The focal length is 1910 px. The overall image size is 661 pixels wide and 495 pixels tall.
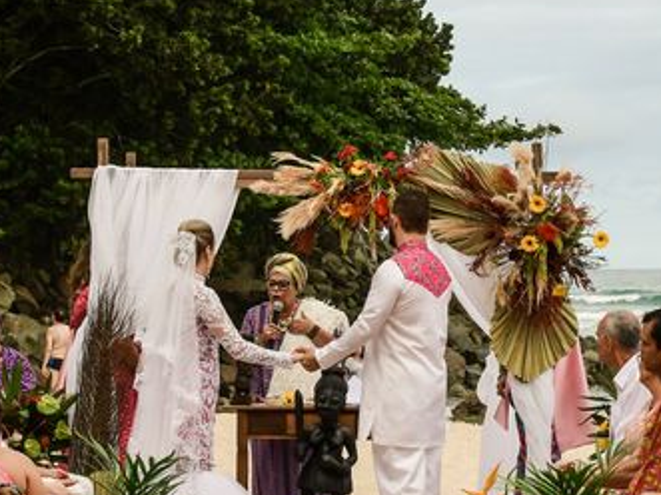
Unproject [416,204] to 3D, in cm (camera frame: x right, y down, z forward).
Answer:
(45, -23, 1016)

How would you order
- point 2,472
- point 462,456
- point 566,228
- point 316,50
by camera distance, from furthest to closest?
point 316,50 > point 462,456 > point 566,228 > point 2,472

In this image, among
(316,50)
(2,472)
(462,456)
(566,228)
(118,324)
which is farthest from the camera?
(316,50)

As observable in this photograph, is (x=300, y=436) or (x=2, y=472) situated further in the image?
(x=300, y=436)

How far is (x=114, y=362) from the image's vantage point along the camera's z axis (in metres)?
11.2

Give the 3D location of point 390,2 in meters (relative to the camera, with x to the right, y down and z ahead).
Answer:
(1.17, -4.75, 37.02)

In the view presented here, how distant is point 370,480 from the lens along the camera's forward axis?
16.9 m

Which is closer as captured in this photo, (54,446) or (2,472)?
(2,472)

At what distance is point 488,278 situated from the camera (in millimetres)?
10906

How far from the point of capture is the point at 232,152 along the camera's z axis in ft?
103

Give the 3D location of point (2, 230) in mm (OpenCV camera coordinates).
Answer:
(-5518, -281, 32013)

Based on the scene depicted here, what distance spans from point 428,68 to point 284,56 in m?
5.80

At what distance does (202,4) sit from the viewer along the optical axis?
30909mm

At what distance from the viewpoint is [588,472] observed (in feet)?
25.2

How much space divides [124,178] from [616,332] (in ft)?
13.7

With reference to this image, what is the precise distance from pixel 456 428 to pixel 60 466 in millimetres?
13168

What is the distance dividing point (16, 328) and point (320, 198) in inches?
760

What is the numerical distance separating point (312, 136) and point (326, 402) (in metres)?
22.4

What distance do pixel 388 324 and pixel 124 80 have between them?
21461 millimetres

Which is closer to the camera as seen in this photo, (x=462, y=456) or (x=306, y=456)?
(x=306, y=456)

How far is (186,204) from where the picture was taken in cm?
1253

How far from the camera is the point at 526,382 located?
1004cm

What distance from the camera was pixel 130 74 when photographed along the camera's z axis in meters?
31.2
